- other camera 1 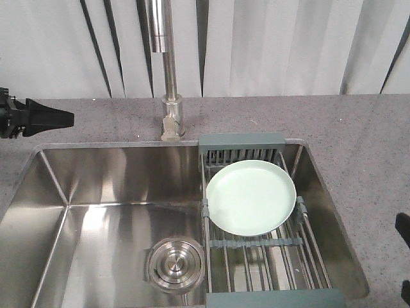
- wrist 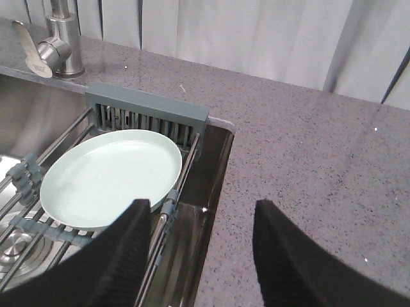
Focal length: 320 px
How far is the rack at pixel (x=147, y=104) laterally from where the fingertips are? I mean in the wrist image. left: 8.0 cm
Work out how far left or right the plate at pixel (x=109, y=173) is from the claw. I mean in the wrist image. left: 12.7 cm
